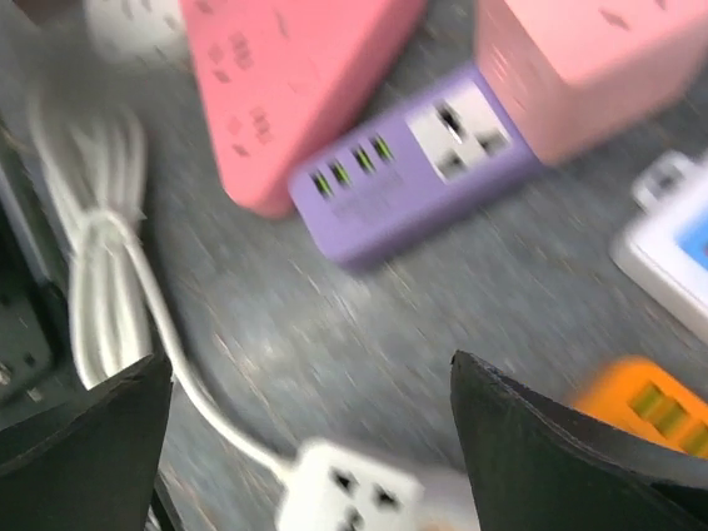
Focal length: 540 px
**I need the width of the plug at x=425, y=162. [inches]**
I'd say 2.3 in.

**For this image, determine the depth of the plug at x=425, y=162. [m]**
Depth: 0.236 m.

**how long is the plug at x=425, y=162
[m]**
0.098 m end to end.

